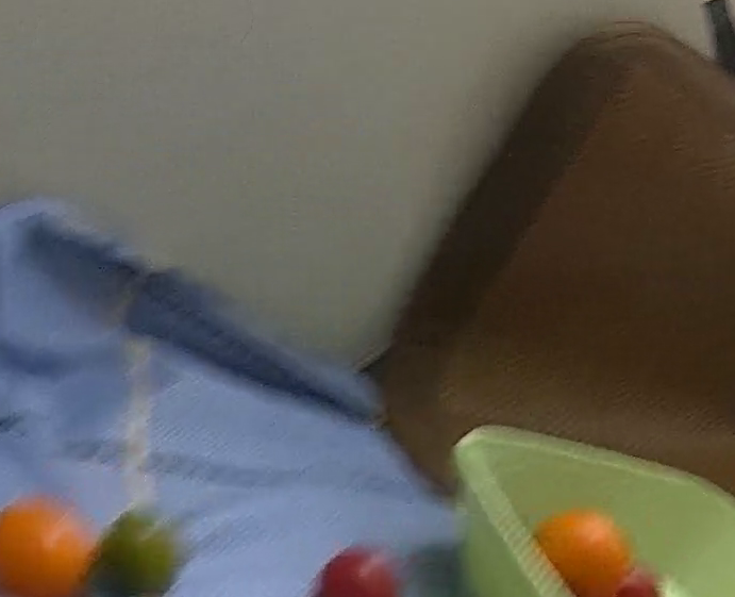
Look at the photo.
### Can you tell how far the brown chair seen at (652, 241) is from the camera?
~46.6 cm

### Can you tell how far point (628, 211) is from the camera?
~45.2 cm

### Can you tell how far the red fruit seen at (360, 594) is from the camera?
~24.5 cm

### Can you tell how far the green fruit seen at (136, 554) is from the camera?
~22.6 cm

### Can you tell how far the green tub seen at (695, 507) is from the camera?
~36.4 cm

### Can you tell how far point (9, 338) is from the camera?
~33.5 cm

